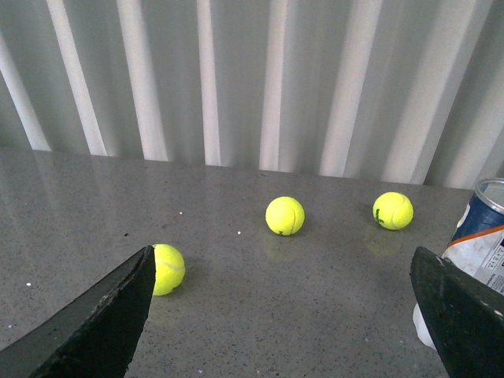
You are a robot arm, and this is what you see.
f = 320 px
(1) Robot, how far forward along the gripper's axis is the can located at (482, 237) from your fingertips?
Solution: Around 15.8 cm to go.
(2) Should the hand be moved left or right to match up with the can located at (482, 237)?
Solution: Right, I think.
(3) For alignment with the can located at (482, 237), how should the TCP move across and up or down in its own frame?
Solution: Move the gripper 21.1 cm right and 11.5 cm down.
